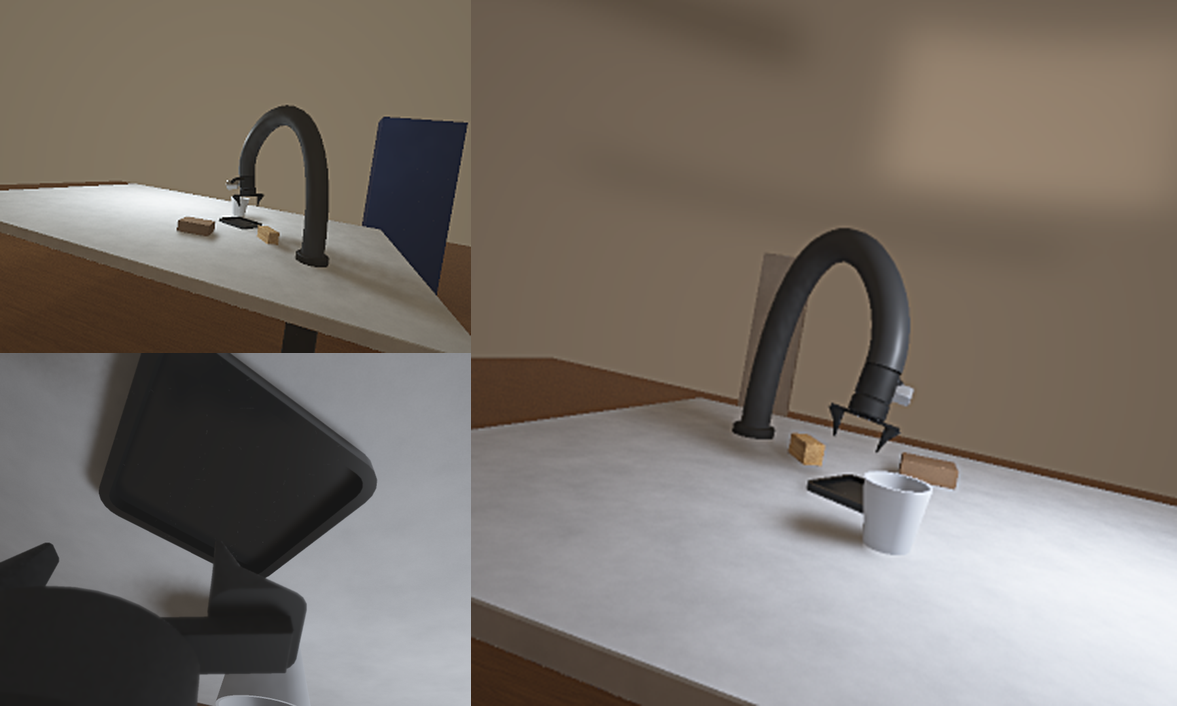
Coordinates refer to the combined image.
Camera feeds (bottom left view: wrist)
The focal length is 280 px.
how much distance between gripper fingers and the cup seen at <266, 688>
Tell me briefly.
From the fingertips, the distance to the cup seen at <266, 688> comes to 17.0 centimeters.
